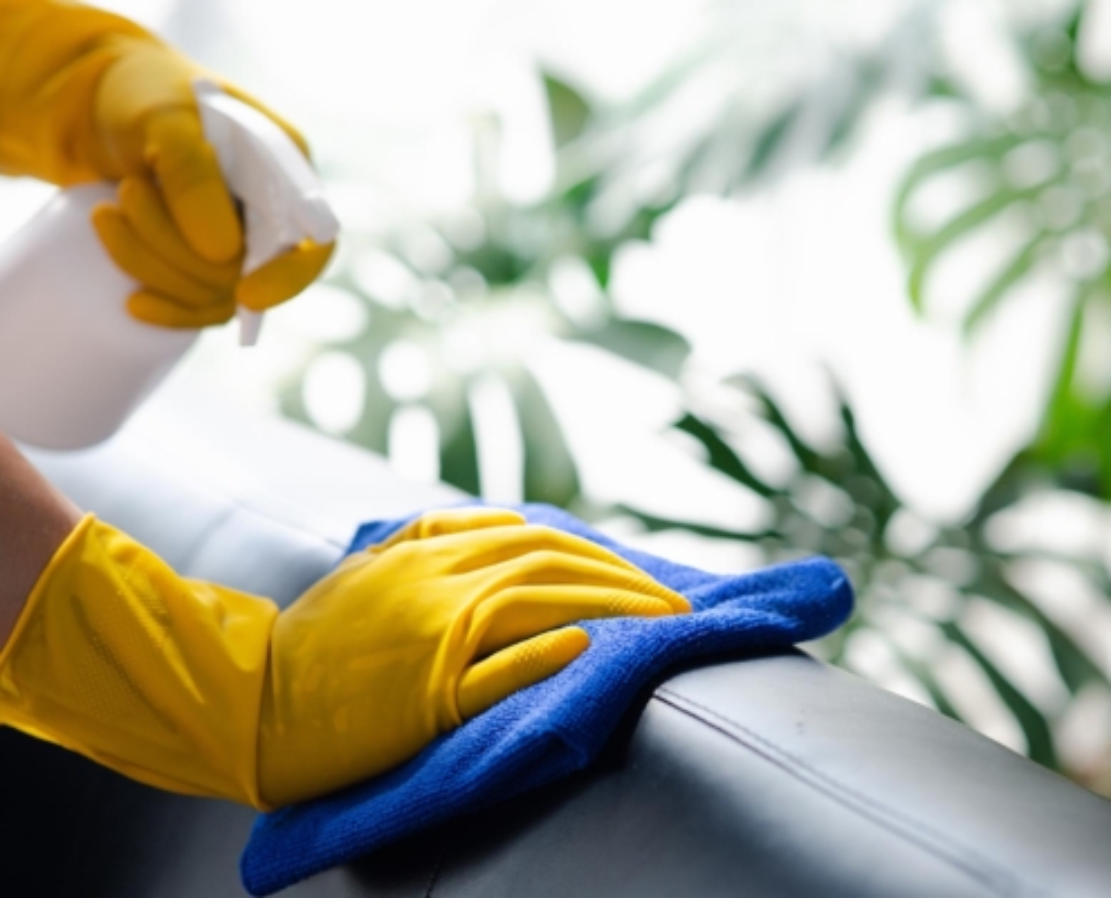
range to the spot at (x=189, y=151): 79 centimetres
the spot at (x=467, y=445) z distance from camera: 115 centimetres
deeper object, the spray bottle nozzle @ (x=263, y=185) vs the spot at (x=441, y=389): The spot at (x=441, y=389)
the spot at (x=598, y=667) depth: 69 centimetres
